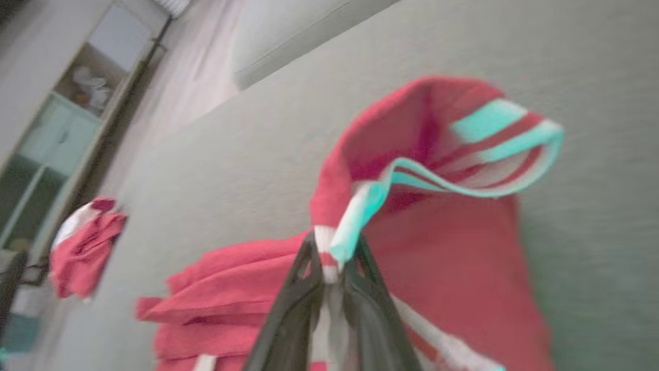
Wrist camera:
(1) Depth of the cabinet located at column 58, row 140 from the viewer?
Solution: 189 cm
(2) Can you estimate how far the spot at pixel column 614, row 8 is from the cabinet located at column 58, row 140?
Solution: 253 cm
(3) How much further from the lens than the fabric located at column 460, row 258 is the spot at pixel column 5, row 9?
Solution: 188 cm
